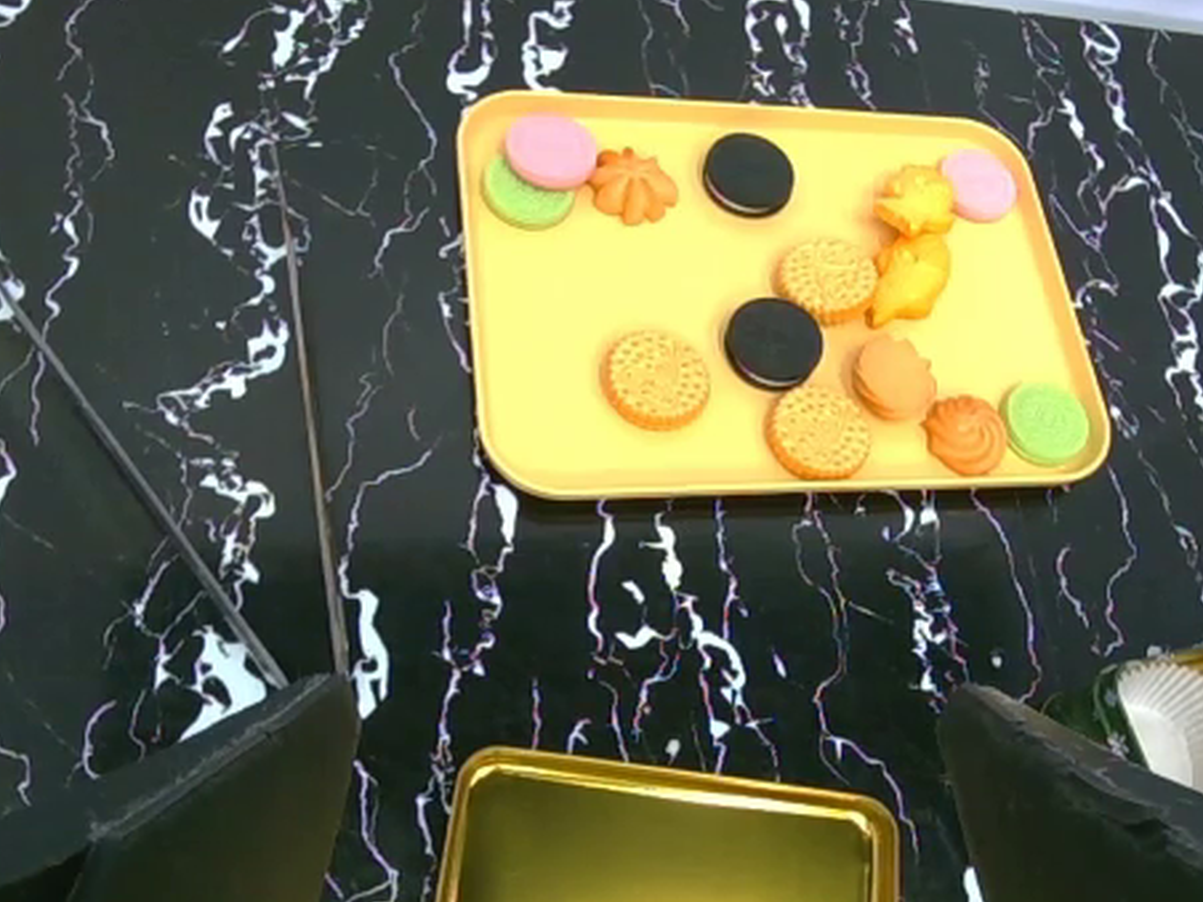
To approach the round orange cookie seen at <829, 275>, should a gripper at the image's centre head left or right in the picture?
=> Right
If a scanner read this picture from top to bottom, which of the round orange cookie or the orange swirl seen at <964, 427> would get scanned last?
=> The orange swirl
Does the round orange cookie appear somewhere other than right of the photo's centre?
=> No
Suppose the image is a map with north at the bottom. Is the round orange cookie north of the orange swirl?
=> No
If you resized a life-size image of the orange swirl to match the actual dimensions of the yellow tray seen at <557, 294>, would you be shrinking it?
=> No
